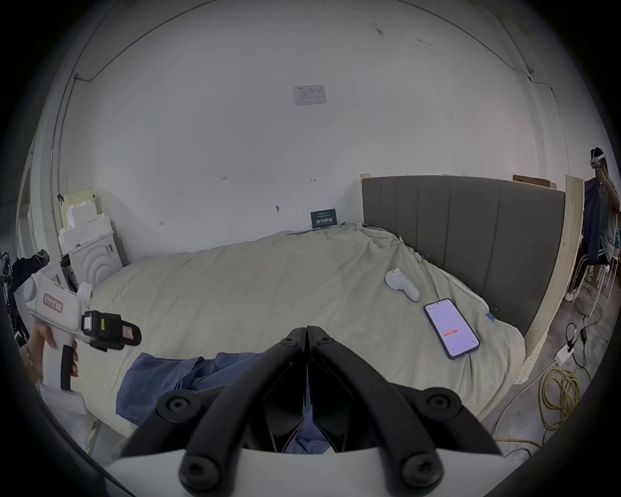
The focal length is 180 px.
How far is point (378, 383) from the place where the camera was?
2.03 inches

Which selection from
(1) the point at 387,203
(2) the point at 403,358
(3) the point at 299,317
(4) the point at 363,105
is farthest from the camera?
(4) the point at 363,105

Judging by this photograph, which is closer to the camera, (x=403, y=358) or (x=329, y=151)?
(x=403, y=358)

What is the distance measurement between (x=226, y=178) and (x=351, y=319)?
1.185 metres

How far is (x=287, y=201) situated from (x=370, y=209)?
550 mm

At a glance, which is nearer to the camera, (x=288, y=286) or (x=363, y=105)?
(x=288, y=286)

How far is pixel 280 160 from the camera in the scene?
3.706 ft

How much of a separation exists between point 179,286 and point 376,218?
1028mm

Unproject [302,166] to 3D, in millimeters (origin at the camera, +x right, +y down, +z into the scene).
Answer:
(-58, -554, 1156)

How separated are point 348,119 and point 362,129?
0.124 meters

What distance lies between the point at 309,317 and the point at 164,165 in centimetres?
150.1

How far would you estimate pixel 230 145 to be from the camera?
1054mm

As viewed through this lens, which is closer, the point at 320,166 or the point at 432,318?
the point at 432,318

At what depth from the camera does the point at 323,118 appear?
3.458 feet

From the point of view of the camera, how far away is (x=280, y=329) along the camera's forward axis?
40.9 cm

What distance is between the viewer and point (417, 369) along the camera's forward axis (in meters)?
0.248

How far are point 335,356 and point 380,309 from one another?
0.398 metres

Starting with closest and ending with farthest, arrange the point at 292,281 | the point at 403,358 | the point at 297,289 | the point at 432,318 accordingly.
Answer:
the point at 403,358 < the point at 432,318 < the point at 297,289 < the point at 292,281

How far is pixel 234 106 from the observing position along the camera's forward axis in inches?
37.63

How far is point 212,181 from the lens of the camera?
44.08 inches

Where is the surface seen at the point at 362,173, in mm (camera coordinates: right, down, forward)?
(364, -535, 1200)

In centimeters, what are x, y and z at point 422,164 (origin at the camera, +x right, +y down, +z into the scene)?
(90.0, -67.9, 120.3)

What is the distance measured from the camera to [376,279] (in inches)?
20.66
